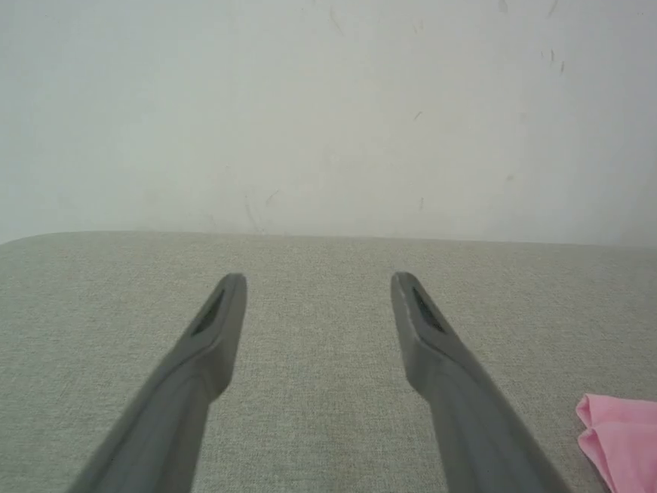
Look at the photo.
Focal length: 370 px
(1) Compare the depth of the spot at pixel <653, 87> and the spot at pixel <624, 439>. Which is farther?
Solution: The spot at pixel <653, 87>.
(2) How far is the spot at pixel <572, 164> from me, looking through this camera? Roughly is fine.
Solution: 54 centimetres.
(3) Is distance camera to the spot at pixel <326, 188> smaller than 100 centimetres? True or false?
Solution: True.
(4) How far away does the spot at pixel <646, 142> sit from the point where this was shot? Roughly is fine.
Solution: 52 centimetres.
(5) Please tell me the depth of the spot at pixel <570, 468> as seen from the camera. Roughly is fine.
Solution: 20 centimetres.
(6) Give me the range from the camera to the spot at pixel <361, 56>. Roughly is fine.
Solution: 46 centimetres.
